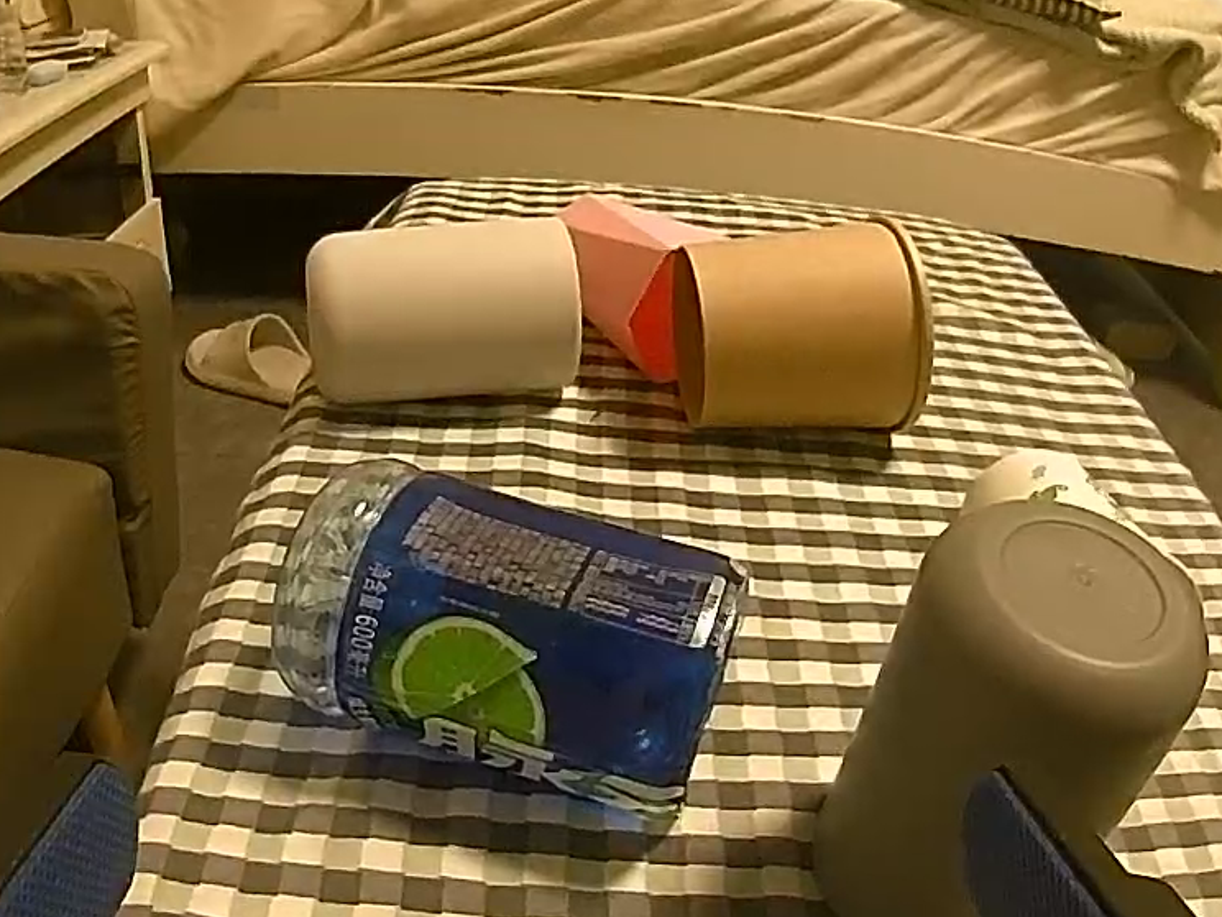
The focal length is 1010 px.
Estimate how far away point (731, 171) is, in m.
1.328
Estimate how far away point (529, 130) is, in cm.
131.3
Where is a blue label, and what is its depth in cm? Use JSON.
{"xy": [532, 641], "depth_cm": 22.7}
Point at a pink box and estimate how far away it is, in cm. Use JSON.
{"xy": [624, 247], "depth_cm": 41.8}
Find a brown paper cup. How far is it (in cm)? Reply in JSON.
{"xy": [807, 329], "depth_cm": 35.7}
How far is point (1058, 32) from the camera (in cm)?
118.0
